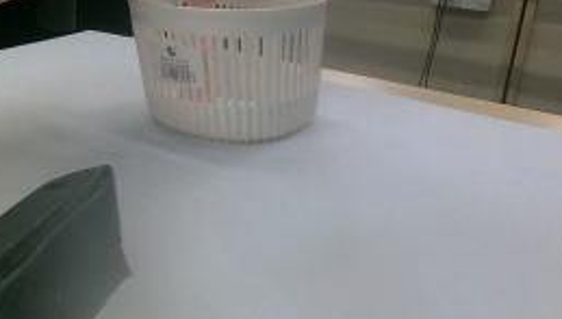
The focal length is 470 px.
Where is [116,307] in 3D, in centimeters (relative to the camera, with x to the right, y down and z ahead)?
(-7.4, 6.6, 21.7)

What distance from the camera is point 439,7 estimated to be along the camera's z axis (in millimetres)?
1423

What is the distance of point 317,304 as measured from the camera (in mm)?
216

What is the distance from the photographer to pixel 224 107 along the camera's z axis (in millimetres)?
344

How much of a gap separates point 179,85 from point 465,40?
1300 millimetres

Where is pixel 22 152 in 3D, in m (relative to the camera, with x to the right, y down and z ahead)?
(-0.187, -0.005, 0.351)

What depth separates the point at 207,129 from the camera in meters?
0.36

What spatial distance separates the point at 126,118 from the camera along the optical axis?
408 millimetres

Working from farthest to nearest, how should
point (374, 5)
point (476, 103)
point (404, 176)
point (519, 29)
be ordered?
1. point (374, 5)
2. point (519, 29)
3. point (476, 103)
4. point (404, 176)

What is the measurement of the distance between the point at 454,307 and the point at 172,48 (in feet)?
0.81

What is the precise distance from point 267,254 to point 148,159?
13.8 cm

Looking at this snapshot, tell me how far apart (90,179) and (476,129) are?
36.3 centimetres

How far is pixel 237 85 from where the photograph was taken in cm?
33.7

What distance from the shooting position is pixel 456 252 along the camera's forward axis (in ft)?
0.81

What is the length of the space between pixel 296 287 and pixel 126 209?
119mm

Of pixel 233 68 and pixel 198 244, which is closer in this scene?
pixel 198 244

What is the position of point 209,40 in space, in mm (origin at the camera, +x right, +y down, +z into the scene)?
(-48, -81, 320)

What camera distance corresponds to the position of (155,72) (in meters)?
0.36

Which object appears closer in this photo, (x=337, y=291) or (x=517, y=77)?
(x=337, y=291)

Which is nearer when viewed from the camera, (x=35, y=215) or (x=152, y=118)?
(x=35, y=215)

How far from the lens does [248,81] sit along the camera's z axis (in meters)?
0.34

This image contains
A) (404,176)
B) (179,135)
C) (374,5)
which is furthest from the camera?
(374,5)

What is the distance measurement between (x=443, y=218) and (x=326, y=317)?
10.6 centimetres
